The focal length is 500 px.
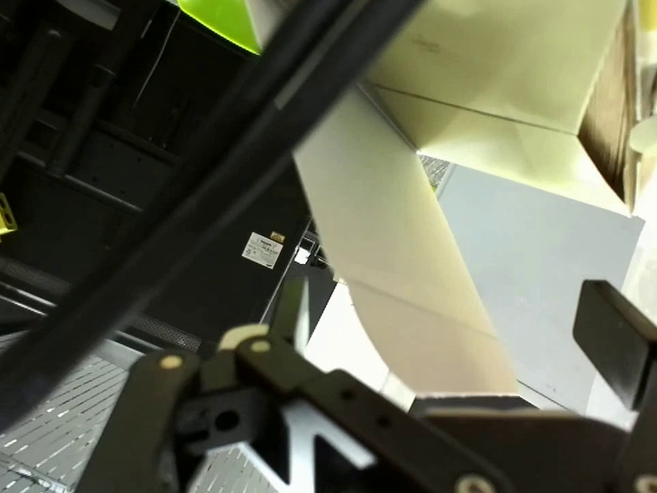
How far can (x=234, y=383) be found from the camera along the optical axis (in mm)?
112

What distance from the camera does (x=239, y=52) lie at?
1.349m

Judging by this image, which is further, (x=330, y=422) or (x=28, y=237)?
(x=28, y=237)

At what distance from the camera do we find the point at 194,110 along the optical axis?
135.8 centimetres

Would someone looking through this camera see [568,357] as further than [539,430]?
Yes

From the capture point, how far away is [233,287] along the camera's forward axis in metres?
1.347

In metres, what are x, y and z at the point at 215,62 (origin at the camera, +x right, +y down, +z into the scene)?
(-0.298, -0.488, 1.350)

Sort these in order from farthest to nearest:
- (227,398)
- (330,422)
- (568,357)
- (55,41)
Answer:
(568,357), (55,41), (227,398), (330,422)

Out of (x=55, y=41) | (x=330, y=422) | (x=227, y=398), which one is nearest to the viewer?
(x=330, y=422)

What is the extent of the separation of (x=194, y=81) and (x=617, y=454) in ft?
4.643

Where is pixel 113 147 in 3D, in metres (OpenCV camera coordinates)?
(-0.567, -0.262, 1.360)

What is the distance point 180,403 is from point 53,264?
1451 millimetres

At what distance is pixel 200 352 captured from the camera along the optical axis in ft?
4.453

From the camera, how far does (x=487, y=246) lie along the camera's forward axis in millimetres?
1855

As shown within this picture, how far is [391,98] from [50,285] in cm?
138.4

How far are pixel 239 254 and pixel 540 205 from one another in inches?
44.35

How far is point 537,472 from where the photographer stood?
82 millimetres

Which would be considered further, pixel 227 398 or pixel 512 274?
pixel 512 274

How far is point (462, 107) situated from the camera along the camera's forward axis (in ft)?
0.606

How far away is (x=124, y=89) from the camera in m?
1.358

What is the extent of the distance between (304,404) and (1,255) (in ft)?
5.026

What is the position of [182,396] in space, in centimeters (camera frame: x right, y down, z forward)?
(-2.9, 3.0, 10.1)

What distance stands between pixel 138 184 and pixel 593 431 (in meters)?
1.403
